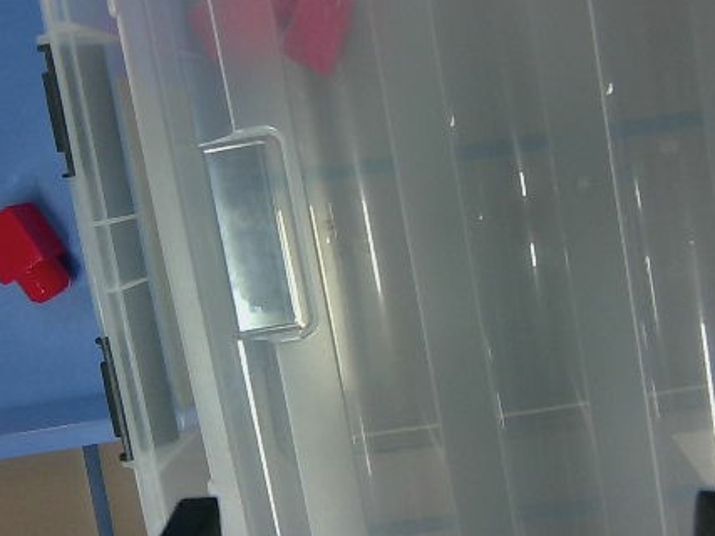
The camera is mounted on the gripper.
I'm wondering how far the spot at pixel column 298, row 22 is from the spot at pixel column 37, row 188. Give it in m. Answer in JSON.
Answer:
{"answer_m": 0.261}
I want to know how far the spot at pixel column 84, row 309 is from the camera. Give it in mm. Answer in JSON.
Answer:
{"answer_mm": 498}
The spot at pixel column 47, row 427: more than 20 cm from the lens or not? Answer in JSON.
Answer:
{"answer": true}
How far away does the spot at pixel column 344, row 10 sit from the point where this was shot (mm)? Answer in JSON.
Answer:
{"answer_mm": 298}
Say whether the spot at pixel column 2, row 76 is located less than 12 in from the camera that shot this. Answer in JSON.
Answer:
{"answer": false}
